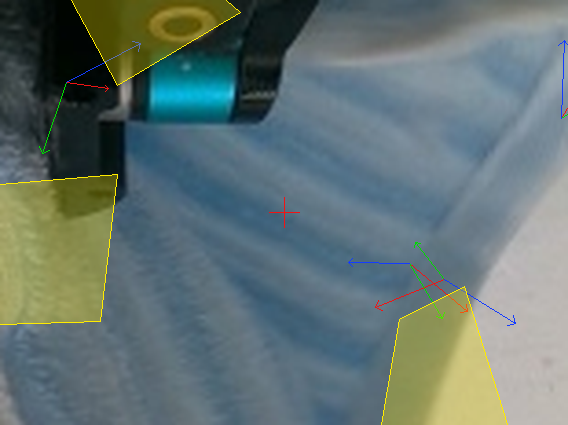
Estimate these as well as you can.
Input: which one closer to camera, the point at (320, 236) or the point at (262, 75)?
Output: the point at (262, 75)
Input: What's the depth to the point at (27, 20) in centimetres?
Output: approximately 9.0 centimeters
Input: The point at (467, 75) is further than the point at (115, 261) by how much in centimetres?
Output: approximately 4.6 centimeters
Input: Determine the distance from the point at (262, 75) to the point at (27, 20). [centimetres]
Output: approximately 3.0 centimeters
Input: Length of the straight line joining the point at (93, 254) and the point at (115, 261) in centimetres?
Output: approximately 0.7 centimeters
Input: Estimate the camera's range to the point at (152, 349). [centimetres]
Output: approximately 13.6 centimeters
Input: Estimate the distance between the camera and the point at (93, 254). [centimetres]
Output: approximately 12.3 centimeters
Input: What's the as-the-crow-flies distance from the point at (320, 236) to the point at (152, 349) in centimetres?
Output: approximately 6.4 centimeters
